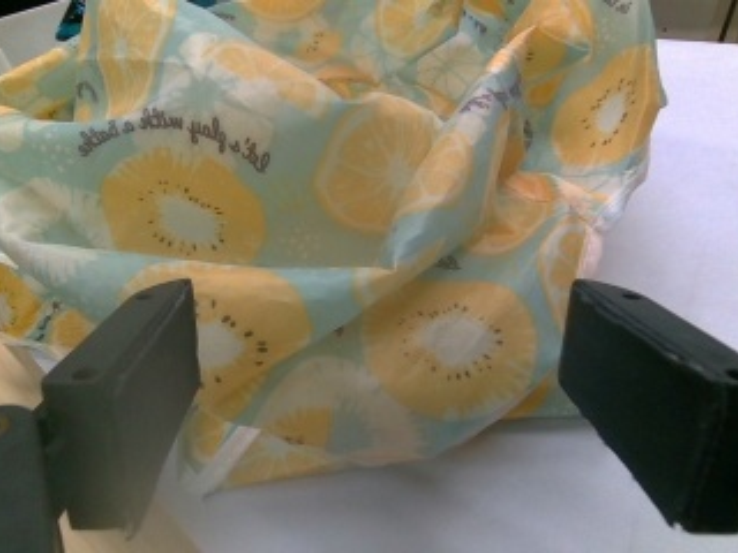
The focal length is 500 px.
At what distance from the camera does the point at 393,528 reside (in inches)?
6.43

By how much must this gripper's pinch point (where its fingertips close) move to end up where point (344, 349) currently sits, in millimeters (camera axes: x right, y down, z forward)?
(-8, 14, 30)

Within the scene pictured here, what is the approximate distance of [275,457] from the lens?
0.553 feet

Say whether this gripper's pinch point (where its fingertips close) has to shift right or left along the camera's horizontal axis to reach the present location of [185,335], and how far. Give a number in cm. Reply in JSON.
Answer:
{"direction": "left", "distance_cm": 3.4}

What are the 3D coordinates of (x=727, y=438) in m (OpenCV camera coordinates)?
(0.046, 0.021, 0.068)

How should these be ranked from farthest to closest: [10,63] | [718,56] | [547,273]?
[10,63]
[718,56]
[547,273]

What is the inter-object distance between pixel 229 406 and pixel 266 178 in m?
0.062

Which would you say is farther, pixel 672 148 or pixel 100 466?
pixel 672 148

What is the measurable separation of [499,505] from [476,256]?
0.081 metres

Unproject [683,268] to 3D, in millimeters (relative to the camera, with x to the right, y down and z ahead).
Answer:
(140, -4, 233)

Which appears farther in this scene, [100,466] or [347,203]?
[347,203]

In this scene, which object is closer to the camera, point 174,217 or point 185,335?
point 185,335

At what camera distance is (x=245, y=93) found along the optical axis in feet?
0.411

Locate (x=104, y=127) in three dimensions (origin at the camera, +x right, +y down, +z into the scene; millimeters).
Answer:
(-70, -39, 127)

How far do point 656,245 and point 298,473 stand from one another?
0.195m

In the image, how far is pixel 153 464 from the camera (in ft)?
0.243

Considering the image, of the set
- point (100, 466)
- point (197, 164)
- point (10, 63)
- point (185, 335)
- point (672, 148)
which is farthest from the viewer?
point (10, 63)

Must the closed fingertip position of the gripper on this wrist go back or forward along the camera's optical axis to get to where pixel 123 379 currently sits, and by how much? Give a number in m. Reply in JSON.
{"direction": "back", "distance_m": 0.048}

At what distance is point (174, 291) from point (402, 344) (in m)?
0.075

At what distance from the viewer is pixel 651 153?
30.4 cm

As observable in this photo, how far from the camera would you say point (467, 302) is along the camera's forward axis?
15.4 centimetres

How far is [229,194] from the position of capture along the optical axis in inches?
5.28

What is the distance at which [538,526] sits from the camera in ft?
0.522

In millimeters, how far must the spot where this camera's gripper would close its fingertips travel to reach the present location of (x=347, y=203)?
39

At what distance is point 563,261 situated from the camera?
0.164 metres

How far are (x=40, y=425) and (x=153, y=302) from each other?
0.089 ft

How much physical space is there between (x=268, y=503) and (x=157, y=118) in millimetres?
131
